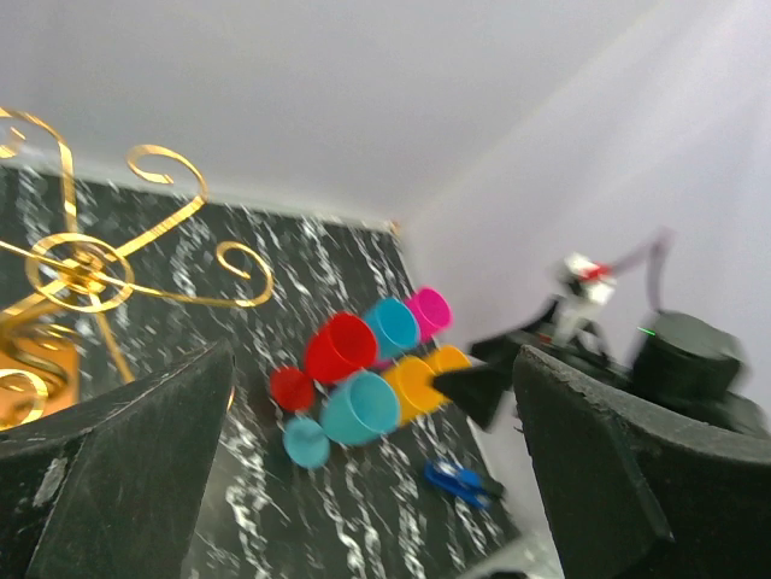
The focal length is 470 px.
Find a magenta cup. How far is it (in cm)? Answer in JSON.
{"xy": [429, 306], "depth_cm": 82.4}
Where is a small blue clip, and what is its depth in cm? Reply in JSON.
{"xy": [477, 489], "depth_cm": 83.0}
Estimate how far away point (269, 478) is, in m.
0.640
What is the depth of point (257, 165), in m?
0.855
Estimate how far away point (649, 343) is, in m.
0.366
